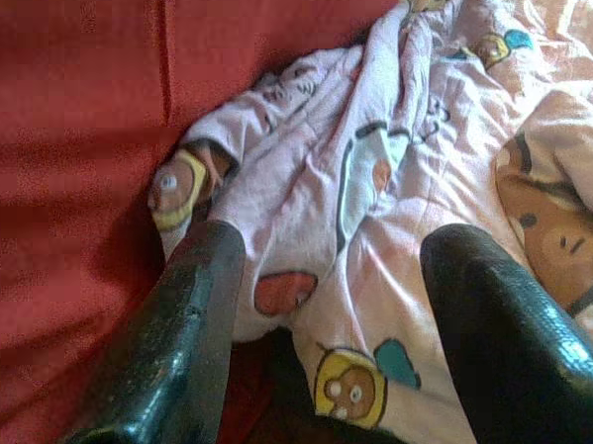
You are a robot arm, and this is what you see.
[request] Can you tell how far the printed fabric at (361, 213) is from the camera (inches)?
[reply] 14.0 inches
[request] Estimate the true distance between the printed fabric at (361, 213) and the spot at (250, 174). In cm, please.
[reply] 10.4 centimetres
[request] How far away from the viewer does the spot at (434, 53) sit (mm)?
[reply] 573 millimetres
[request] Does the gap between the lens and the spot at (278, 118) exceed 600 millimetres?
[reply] nope
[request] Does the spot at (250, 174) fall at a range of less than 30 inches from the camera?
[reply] yep
